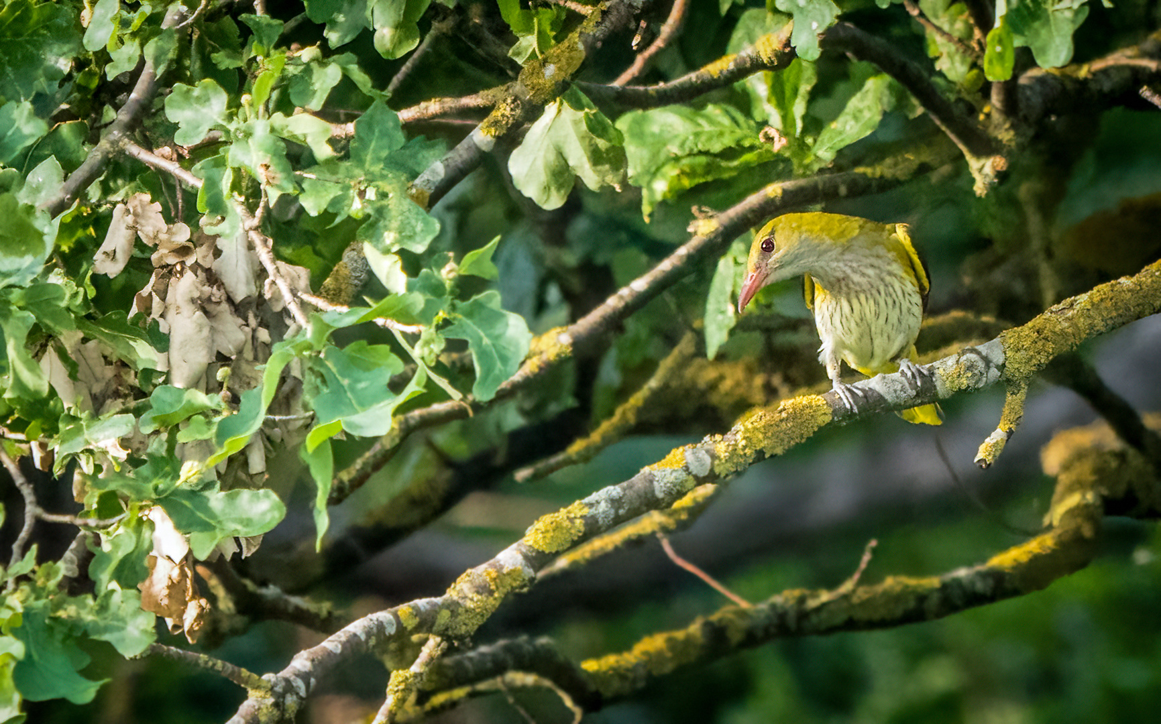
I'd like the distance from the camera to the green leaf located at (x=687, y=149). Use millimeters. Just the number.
494

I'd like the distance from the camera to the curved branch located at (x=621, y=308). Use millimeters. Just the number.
507

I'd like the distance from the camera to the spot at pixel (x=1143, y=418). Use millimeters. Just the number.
483

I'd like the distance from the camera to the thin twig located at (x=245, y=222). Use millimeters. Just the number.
408

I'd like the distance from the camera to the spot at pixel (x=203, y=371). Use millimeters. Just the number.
431

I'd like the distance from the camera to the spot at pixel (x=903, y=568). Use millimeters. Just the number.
478

